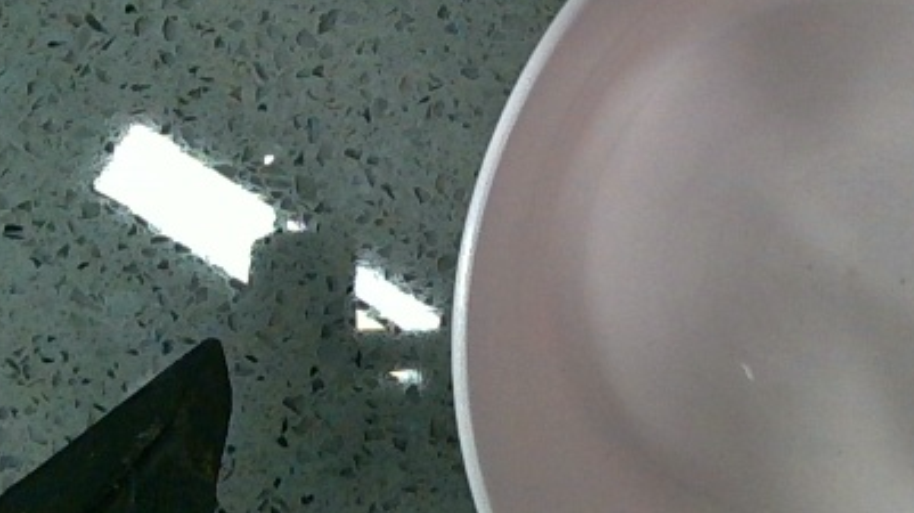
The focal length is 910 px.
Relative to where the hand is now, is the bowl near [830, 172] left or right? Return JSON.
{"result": "right"}
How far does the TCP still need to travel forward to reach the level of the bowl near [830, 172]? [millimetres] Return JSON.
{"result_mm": 42}
